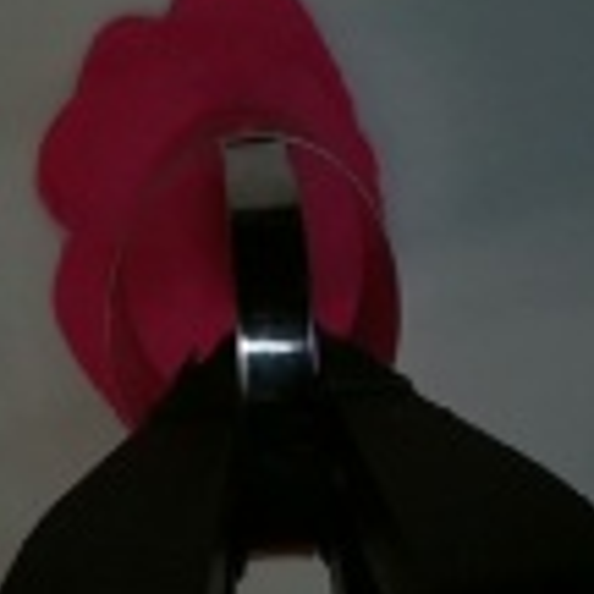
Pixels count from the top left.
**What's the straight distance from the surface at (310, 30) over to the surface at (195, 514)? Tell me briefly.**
Roughly 14.5 cm.

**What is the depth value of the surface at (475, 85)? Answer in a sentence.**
Its depth is about 22.9 cm.

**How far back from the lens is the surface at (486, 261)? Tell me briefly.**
Somewhere near 23.9 cm.

